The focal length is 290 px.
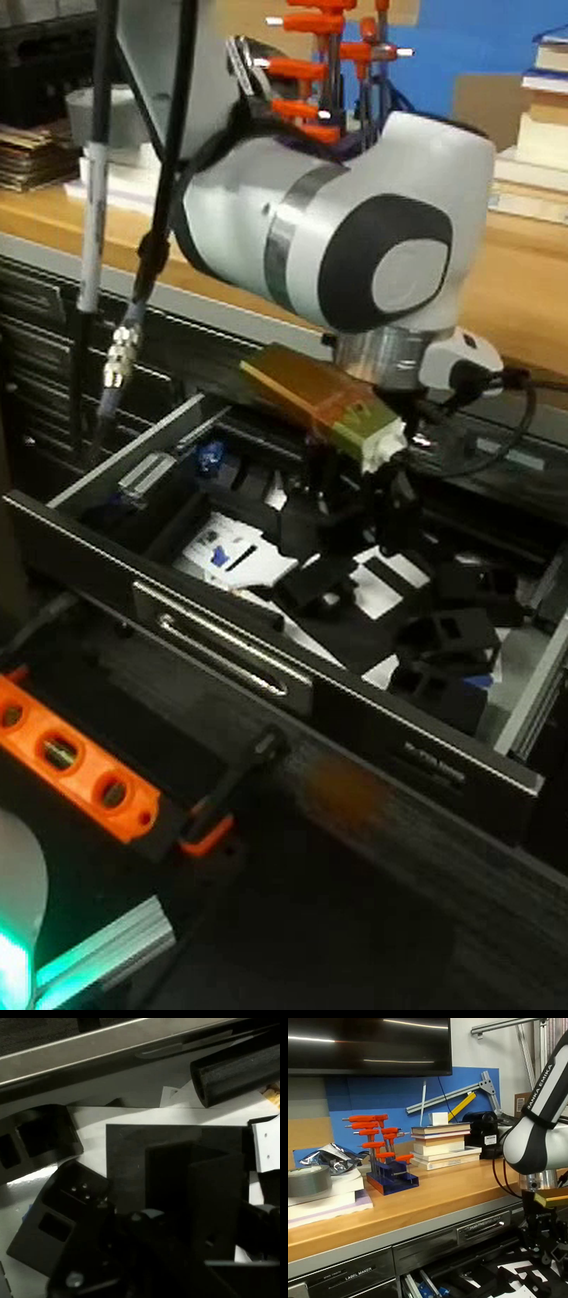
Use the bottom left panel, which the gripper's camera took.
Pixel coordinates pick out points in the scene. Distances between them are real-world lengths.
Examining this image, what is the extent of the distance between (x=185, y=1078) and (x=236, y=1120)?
6.0 centimetres

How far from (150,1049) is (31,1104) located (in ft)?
0.429

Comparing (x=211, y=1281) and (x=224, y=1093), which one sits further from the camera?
(x=224, y=1093)

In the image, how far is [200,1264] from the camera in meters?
0.086

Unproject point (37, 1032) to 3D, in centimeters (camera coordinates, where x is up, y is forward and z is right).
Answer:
(41.4, 96.1, -33.7)

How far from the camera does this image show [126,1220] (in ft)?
0.390

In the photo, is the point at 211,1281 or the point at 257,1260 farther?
the point at 257,1260

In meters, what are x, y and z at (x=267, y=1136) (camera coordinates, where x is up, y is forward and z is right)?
(0.018, 0.233, 0.107)

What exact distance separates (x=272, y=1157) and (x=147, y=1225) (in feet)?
0.540

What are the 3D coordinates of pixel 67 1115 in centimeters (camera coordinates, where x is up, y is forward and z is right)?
(3.8, 25.8, -6.4)

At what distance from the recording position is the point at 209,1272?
8.0cm

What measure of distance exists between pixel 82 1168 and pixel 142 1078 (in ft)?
0.321

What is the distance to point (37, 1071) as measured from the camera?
18.9 centimetres

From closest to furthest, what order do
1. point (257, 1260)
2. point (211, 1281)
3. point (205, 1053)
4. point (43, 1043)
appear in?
point (211, 1281) → point (257, 1260) → point (205, 1053) → point (43, 1043)

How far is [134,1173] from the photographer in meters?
0.265

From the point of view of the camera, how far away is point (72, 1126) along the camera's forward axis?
0.262 meters

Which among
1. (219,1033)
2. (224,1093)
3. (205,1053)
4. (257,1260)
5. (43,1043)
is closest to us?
(257,1260)

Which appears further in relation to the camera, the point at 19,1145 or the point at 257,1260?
the point at 19,1145

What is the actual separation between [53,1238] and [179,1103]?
157mm

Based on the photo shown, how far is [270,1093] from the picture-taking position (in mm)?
254

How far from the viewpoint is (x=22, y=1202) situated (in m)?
0.277

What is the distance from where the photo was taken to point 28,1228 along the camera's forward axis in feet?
0.762

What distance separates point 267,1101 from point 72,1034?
854 millimetres
